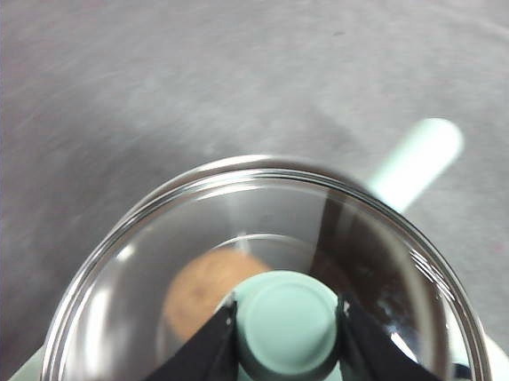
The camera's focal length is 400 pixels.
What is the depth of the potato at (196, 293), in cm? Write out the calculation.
Actual size ≈ 4.4 cm
Opposite edges: (165, 320), (245, 252)
Apparent size = √((245 - 165)² + (320 - 252)²) = 105 px
Distance from the camera = focal length × actual size / apparent size = 400 × 4.4 / 105 = 16.8 cm
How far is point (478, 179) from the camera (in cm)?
37.4
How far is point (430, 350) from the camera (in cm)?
16.2
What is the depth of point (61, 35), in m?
0.369
